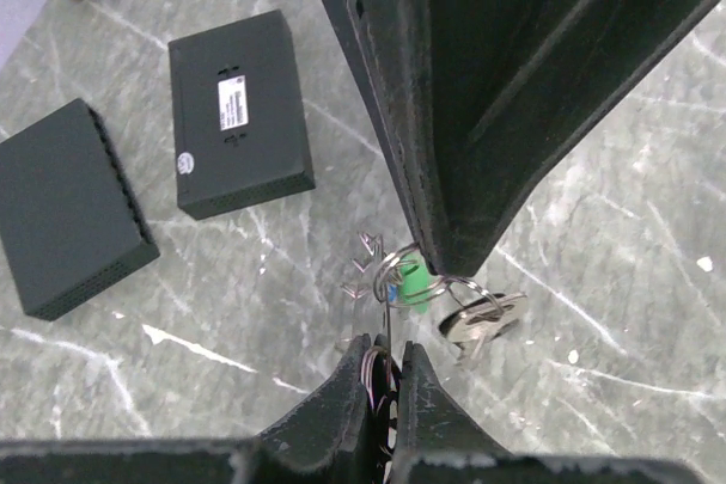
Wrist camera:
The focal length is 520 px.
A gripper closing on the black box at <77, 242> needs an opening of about 10.5 cm.
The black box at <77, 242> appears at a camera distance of 38.4 cm.
